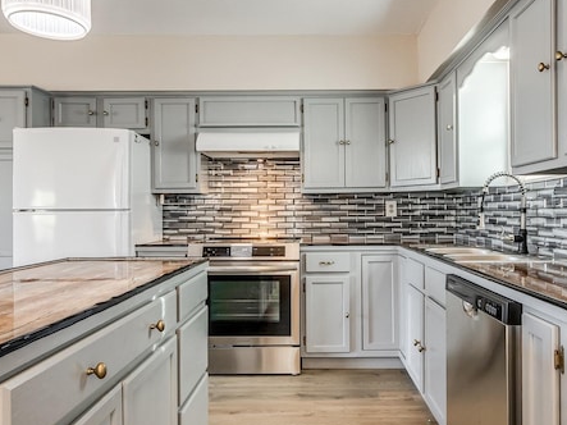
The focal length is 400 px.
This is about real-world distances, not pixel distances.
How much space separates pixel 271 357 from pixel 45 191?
6.40ft

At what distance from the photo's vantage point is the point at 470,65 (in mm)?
2379

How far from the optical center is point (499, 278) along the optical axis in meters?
1.34

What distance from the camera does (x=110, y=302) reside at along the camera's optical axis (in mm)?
1016

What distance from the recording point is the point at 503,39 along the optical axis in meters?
1.97

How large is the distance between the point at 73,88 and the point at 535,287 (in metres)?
3.60

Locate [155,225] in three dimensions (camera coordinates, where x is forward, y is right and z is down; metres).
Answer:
(3.51, -1.06, 0.12)

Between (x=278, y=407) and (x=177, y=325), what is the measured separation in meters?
1.24

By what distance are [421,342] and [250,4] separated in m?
2.54

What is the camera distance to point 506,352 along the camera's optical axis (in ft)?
3.92

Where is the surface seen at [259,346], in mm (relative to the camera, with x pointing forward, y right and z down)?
(2939, -166, 969)

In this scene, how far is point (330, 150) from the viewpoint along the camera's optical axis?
329 cm

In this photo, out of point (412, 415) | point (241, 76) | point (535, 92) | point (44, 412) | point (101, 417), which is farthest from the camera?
point (241, 76)

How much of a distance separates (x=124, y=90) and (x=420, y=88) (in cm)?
236

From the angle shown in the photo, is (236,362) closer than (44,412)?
No

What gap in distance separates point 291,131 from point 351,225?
98 centimetres

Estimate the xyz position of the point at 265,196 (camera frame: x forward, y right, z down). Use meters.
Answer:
(3.59, -0.15, -0.14)

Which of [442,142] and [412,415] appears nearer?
[412,415]

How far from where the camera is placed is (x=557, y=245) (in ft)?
6.08

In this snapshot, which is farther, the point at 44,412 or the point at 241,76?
the point at 241,76

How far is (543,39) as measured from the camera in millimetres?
1497

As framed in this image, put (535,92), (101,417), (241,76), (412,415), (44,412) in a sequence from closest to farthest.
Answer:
(44,412)
(101,417)
(535,92)
(412,415)
(241,76)

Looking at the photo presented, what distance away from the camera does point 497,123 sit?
94.2 inches
